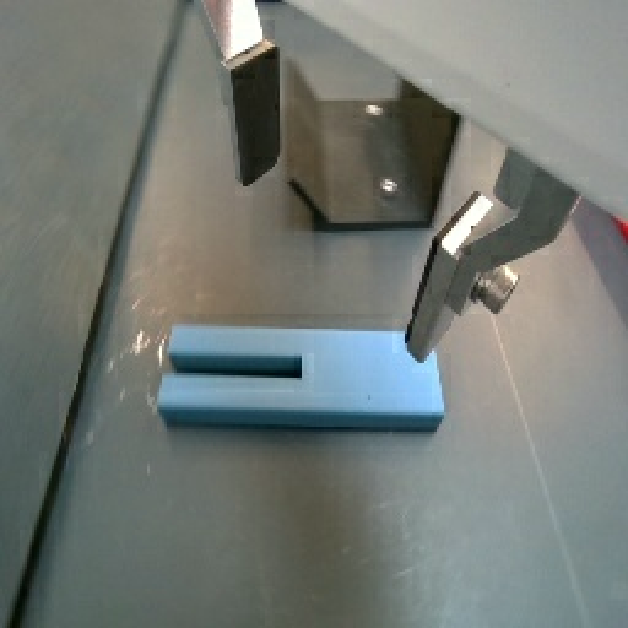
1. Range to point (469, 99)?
The camera sees point (469, 99) at a depth of 6.6 cm.
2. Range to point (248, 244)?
The camera sees point (248, 244) at a depth of 27.2 cm.
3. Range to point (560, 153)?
The camera sees point (560, 153) at a depth of 6.0 cm.
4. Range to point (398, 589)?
The camera sees point (398, 589) at a depth of 17.5 cm.
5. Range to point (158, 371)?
The camera sees point (158, 371) at a depth of 22.5 cm.
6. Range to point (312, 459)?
The camera sees point (312, 459) at a depth of 20.2 cm.
